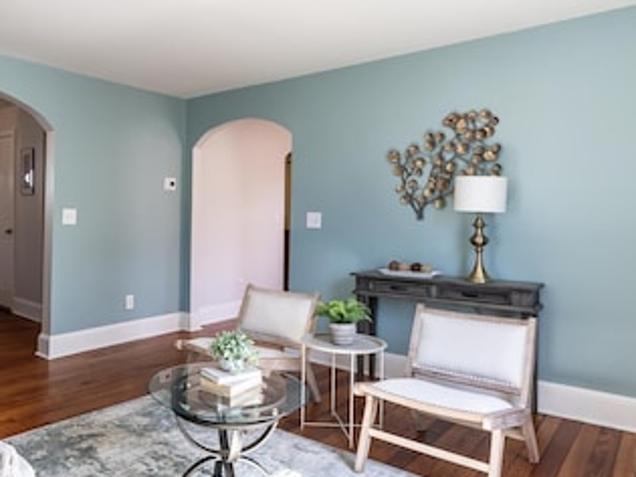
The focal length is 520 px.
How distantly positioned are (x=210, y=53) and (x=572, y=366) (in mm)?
3155

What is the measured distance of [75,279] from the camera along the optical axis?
4.21 m

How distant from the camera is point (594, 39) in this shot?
3550 mm

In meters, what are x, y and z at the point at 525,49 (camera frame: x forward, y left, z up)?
(3.72, -1.28, 1.24)

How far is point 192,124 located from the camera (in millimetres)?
5218

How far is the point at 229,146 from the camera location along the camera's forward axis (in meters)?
5.85

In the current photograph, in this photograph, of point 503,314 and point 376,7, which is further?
point 503,314

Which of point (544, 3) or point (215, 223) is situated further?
point (215, 223)

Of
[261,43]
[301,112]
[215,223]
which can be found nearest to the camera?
[261,43]

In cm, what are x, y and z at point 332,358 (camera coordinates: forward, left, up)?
(399, -5, -87)

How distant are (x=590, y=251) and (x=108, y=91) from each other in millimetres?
3840

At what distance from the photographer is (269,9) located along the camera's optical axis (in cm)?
301

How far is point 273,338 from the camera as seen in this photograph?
3383 mm

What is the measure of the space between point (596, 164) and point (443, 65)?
116 centimetres

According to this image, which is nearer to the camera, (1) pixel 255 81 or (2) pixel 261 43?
(2) pixel 261 43

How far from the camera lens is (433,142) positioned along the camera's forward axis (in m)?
3.99

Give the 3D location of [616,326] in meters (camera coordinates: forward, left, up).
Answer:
(3.59, -1.66, -0.50)

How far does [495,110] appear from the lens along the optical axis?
3826 mm

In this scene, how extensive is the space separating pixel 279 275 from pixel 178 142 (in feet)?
7.61

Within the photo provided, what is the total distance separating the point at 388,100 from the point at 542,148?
3.56 feet

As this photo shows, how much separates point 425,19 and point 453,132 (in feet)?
2.86

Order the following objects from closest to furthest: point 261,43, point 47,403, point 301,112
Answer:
1. point 47,403
2. point 261,43
3. point 301,112

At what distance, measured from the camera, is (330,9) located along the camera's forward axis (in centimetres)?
309
